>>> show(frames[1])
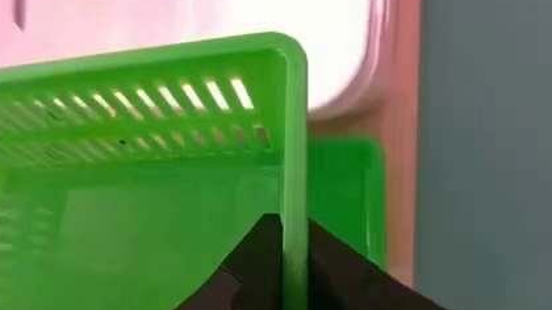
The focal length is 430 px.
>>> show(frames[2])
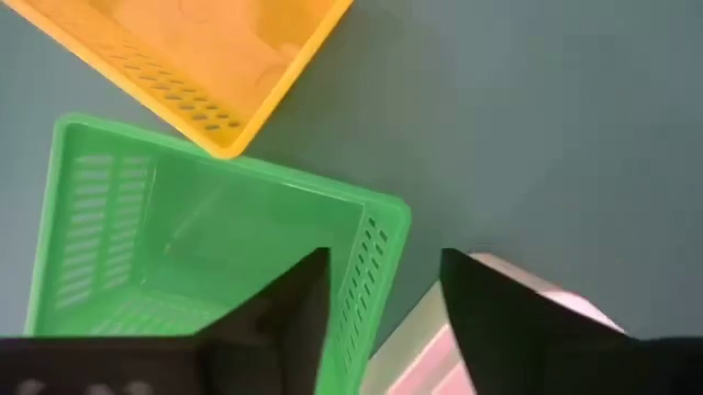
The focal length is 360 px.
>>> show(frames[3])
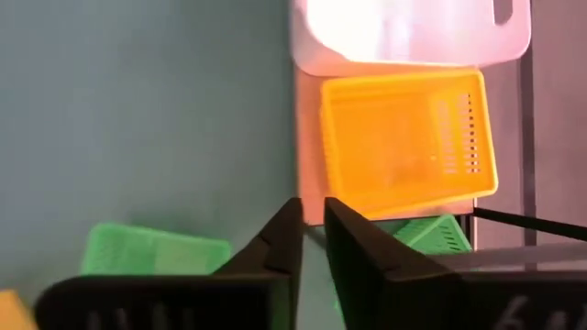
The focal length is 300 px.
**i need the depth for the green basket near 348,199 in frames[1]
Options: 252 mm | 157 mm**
252 mm

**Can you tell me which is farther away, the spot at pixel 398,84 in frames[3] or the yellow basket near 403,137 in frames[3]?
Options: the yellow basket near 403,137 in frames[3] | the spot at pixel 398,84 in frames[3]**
the yellow basket near 403,137 in frames[3]

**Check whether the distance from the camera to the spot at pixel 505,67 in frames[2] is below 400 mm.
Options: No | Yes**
Yes

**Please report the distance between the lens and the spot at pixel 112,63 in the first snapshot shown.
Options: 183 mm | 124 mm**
124 mm

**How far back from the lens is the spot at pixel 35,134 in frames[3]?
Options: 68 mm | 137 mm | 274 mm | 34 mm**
274 mm

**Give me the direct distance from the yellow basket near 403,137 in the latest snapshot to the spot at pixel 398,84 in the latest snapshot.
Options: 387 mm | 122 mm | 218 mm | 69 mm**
69 mm

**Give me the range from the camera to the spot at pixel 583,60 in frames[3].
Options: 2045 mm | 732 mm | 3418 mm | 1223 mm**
1223 mm

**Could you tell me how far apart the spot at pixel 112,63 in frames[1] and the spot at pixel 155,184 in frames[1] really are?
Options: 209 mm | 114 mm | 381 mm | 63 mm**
63 mm

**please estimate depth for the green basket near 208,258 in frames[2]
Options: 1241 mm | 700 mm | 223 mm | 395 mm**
223 mm

